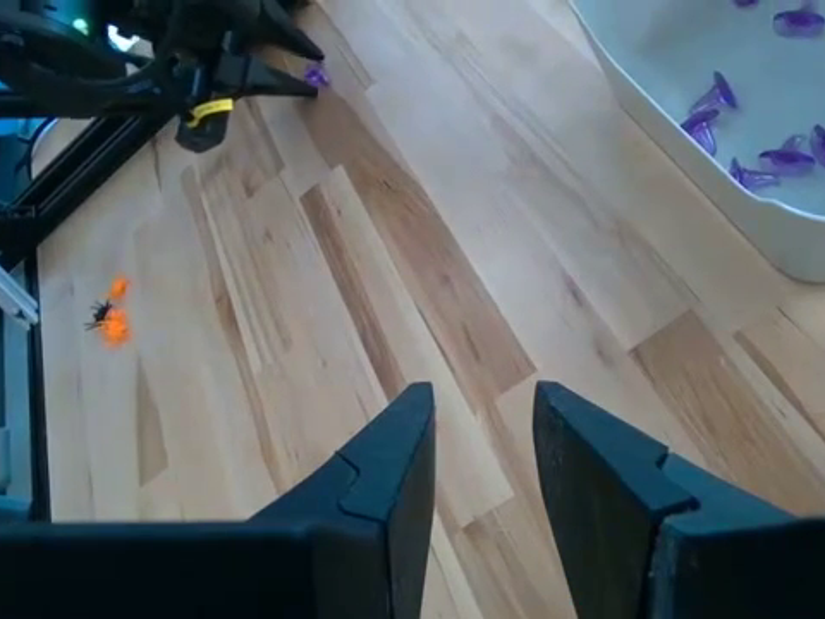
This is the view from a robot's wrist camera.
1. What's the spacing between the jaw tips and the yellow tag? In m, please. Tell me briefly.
About 0.372 m from the yellow tag.
